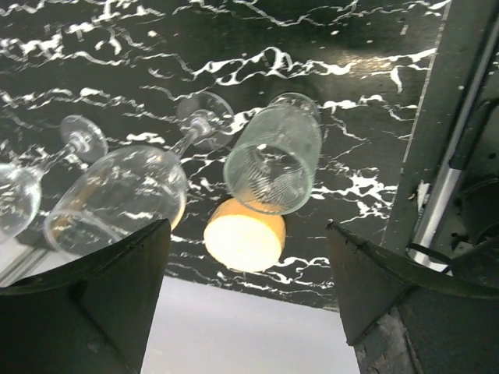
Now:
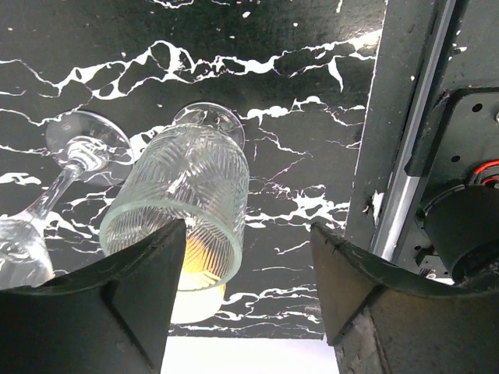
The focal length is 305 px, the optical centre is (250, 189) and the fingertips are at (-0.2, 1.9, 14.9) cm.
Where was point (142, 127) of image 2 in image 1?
[245, 107]
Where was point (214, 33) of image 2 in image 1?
[309, 44]
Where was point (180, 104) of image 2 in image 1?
[276, 92]
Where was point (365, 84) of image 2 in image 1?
[419, 89]
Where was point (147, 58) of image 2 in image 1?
[259, 59]
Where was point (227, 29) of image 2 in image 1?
[319, 42]
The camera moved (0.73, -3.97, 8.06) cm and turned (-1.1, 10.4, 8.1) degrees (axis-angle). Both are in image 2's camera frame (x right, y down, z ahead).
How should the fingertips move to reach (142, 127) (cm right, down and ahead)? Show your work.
Same point in image 1: (245, 107)
Lens distortion: small
With the camera's turn undone = (245, 107) rotated by (1.1, -10.4, -8.1) degrees = (176, 104)
Parallax in x = 176 - 142 = 34 px
Pixels from centre = 176 - 250 = -74 px
Depth = (focal length * move right - pixels from centre * move ahead) / parallax = (305 * 0.73 - (-74) * 8.06) / 34 = (222.65 - (-596.44)) / 34 = 819.09 / 34 = 24.1 cm
Right of the camera = (x - centre x) * depth / focal length = (142 - 250) * 24.1 / 305 = -8.5 cm
Down from the camera = (y - centre y) * depth / focal length = (127 - 189) * 24.1 / 305 = -4.9 cm
Offset = (right, down, depth) - fingertips = (-8.5, -4.9, 24.1) - (-0.2, 1.9, 14.9) = (-8.3, -6.8, 9.2) cm
Between the fingers? no
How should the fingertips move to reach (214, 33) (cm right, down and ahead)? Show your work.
Same point in image 1: (309, 44)
Lens distortion: small, but the point shifts too little to triangulate reliably
Estimated depth ≈ 18.8 cm
Right of the camera = (x - centre x) * depth / focal length = (214 - 250) * 18.8 / 305 = -2.2 cm
Down from the camera = (y - centre y) * depth / focal length = (33 - 189) * 18.8 / 305 = -9.6 cm
Offset = (right, down, depth) - fingertips = (-2.2, -9.6, 18.8) - (-0.2, 1.9, 14.9) = (-2.0, -11.5, 3.9) cm
Between the fingers? no
